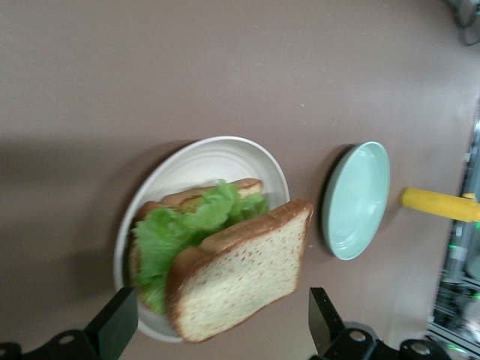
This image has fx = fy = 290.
<question>What lateral correction lines the TCP up with the plate @ 358,183 (cm)?</question>
<answer>right: 21.0</answer>
<question>How far away does the lettuce @ 167,232 sit from the point where this was shot (cm)? Digits only.</question>
<answer>22.9</answer>
<question>Side of the lettuce @ 167,232 with respect to the end effector: left or right?</question>
<answer>left</answer>
<question>does the gripper's pointing line pass within 4cm of the slice @ 244,268
(Y/N)</question>
<answer>Y</answer>
<question>In gripper coordinates, how is the sandwich @ 214,256 offset from the fingertips (cm)?</question>
<answer>left: 1.1, up: 0.1, forward: 5.7</answer>
<question>From the tips of the fingers, how far forward along the approach axis is the plate @ 358,183 (cm)? Digits only.</question>
<answer>33.9</answer>
<question>What depth does the camera see the slice @ 244,268 at (cm)? Digits only.</question>
<answer>24.7</answer>
